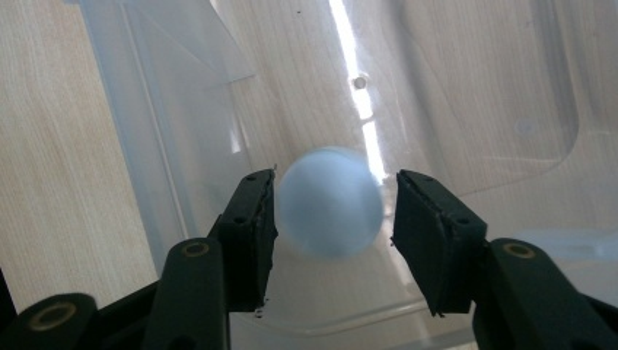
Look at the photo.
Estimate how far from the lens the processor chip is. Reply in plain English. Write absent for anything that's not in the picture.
absent

how far away is the point at (137, 120) from the camera in this shot
Reply in plain English.
The picture puts the point at (137, 120) at a depth of 17.1 centimetres.

depth from camera for the ball
Reply in plain English. Write absent for anything that's not in the picture.
The picture puts the ball at a depth of 16.5 centimetres.

Check whether the distance from the camera to the point at (451, 260) exceeds 13 centimetres.
No

